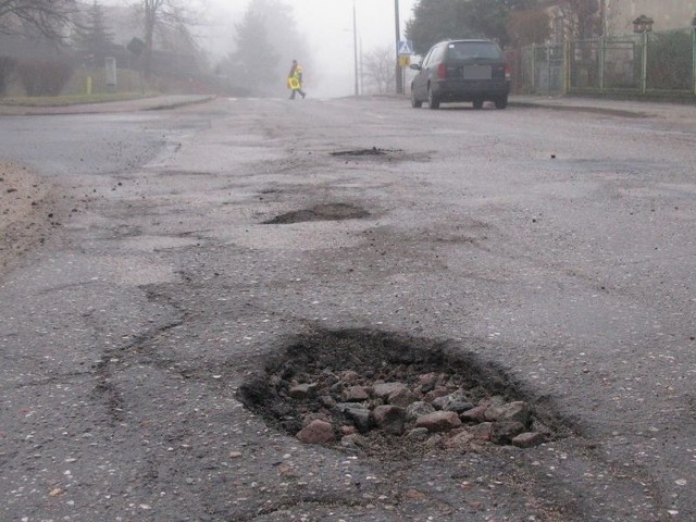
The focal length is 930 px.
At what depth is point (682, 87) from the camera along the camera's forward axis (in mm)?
21547

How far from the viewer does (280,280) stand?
471cm

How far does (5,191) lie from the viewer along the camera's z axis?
321 inches

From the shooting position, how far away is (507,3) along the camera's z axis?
125 ft

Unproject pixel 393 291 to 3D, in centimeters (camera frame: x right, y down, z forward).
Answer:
(21, 15, 443)

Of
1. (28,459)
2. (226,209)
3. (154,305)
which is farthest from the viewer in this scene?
(226,209)

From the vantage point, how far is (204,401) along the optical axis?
304 centimetres

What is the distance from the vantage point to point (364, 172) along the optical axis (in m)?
9.00

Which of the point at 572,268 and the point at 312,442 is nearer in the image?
the point at 312,442

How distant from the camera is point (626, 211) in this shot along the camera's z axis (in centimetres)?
661

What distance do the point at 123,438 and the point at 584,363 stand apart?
165 centimetres

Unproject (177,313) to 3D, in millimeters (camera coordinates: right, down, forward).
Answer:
(-747, 232, 4094)

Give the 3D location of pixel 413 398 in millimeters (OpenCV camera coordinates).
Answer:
(224, 469, 3176)

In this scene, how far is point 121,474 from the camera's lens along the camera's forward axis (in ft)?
8.30

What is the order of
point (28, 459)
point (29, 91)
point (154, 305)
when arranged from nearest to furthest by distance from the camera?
point (28, 459) < point (154, 305) < point (29, 91)

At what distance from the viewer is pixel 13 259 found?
5297 millimetres

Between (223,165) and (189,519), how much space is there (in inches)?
318

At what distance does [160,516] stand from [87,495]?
9.6 inches

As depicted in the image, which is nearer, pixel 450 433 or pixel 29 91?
pixel 450 433

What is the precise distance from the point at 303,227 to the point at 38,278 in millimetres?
1925

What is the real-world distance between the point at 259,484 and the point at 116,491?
0.37m

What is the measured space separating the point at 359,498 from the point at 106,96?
112 feet

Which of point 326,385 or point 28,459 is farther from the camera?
point 326,385
